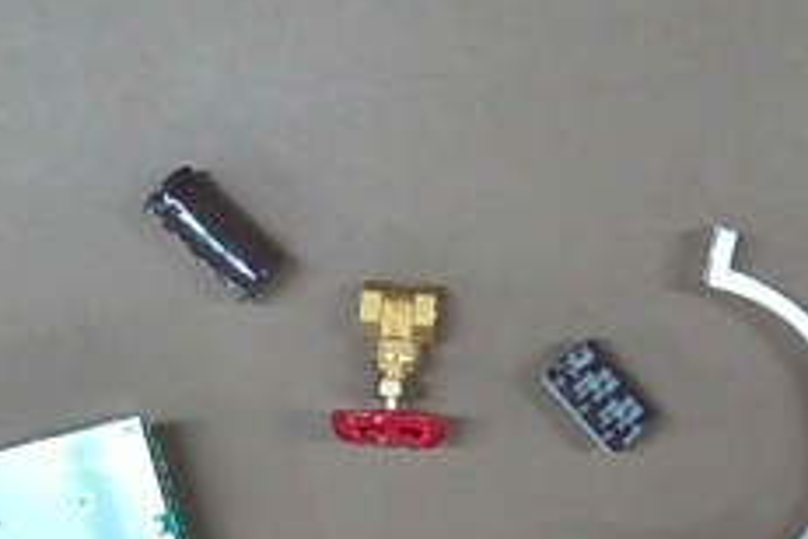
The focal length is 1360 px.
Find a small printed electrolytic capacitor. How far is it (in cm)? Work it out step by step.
Location: (183, 204)
Endpoints: (164, 182), (268, 285)
Apparent size = √((268 − 164)² + (285 − 182)²) = 146 px
Physical size ≈ 6.5 cm
Distance from the camera = focal length × physical size / apparent size = 1360 × 6.5 / 146 = 60.5 cm
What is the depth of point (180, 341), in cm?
63.5
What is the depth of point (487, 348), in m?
0.630
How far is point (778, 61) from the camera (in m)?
0.605
